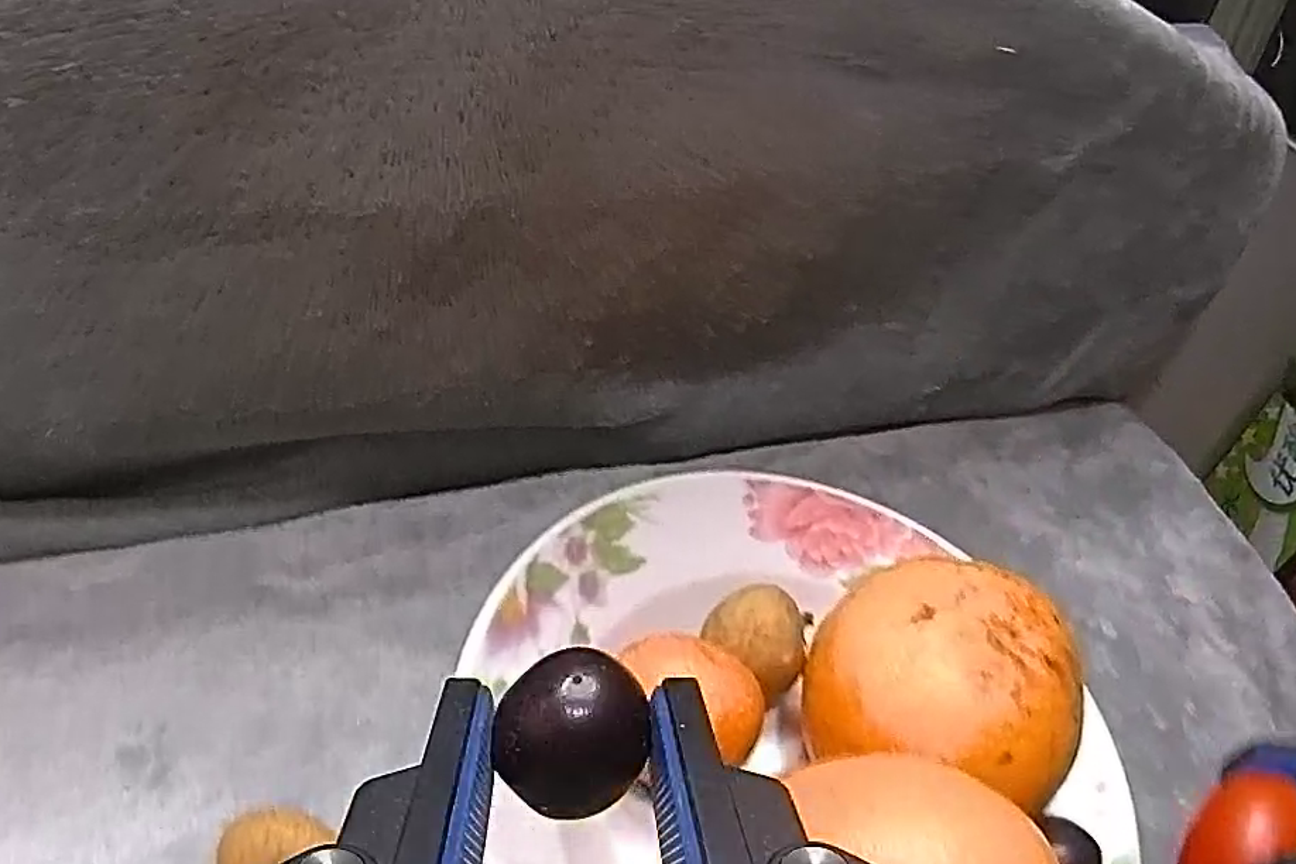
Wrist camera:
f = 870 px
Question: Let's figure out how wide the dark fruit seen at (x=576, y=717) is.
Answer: 2.4 cm

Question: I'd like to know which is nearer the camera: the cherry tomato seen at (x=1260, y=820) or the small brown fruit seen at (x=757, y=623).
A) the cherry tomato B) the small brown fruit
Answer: A

